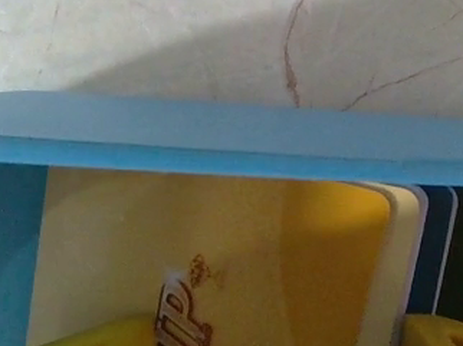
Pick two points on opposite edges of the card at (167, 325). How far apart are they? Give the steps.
Real size ≈ 6.0 cm
Opposite edges: (31, 318), (396, 338)
Size in the image = √((396 - 31)² + (338 - 318)²) = 366 px
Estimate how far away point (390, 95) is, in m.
0.11
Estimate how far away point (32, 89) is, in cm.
9.6
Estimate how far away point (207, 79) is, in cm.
10.2
